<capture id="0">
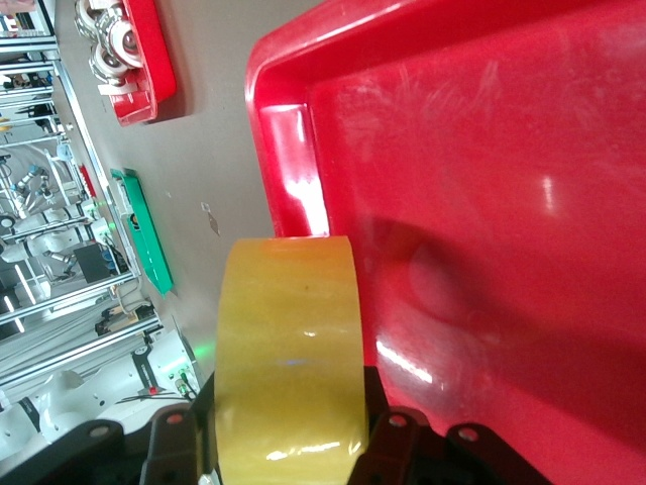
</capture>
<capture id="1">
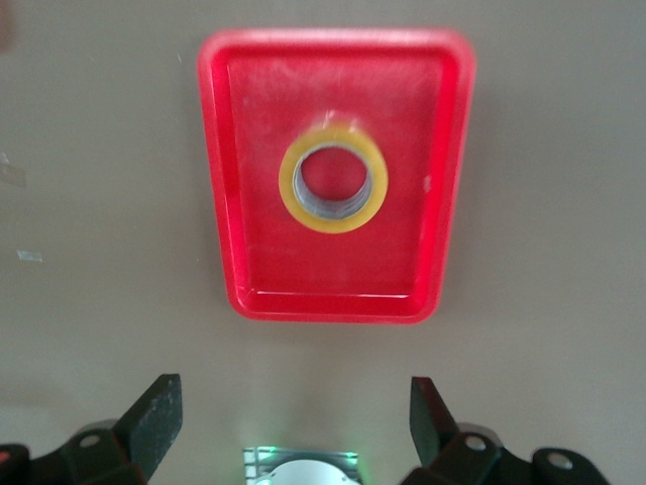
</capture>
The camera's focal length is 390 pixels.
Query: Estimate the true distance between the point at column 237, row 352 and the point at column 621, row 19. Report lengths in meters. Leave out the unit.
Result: 0.59
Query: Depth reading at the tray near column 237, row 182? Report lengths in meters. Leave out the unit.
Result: 0.46
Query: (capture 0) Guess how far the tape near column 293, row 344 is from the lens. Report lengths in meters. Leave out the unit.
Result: 0.12
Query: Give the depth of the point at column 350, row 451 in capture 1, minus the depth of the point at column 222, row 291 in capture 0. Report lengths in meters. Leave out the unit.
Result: 0.53
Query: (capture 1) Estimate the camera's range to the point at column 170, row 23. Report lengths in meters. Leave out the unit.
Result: 0.39
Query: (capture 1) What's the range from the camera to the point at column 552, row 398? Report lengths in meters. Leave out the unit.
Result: 0.59
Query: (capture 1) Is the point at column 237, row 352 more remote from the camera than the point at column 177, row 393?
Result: Yes.
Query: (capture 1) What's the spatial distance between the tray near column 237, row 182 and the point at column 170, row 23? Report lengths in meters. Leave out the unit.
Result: 0.17
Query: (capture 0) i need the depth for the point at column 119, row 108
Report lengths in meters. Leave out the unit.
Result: 0.64
